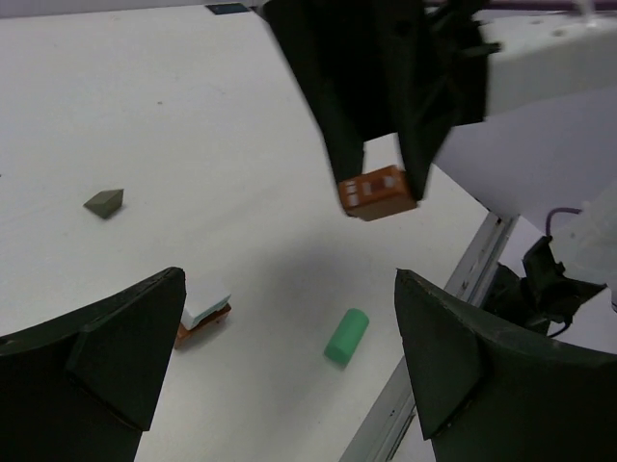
Input: 6 cm of clearance, enough for the brown block near (376, 194)?
Output: yes
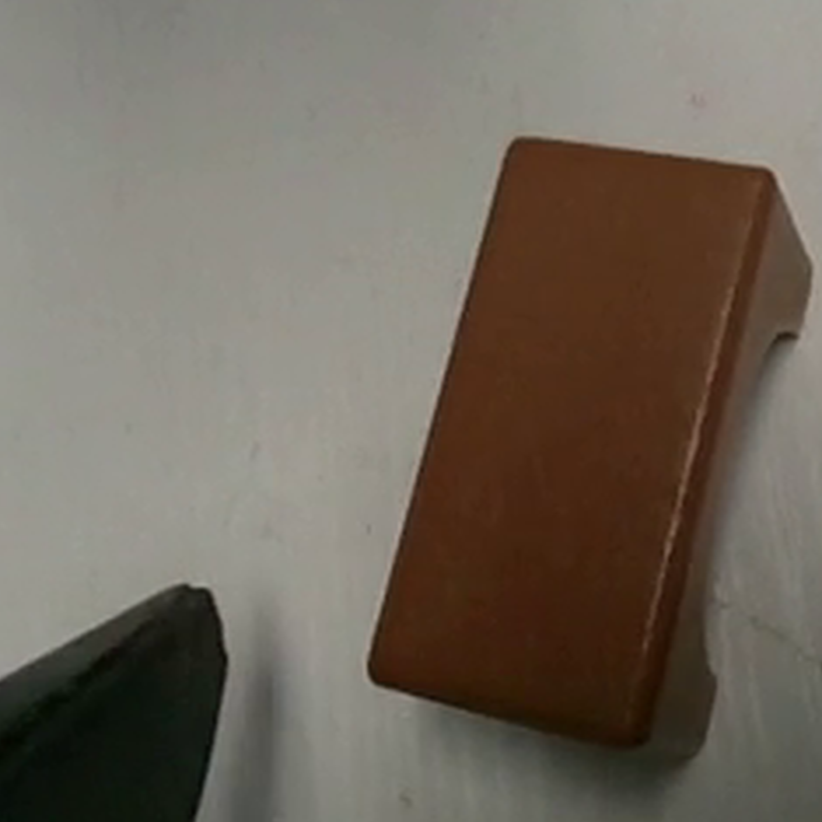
Input: 5 cm of clearance, enough for the brown arched block near (634, 285)?
Output: yes
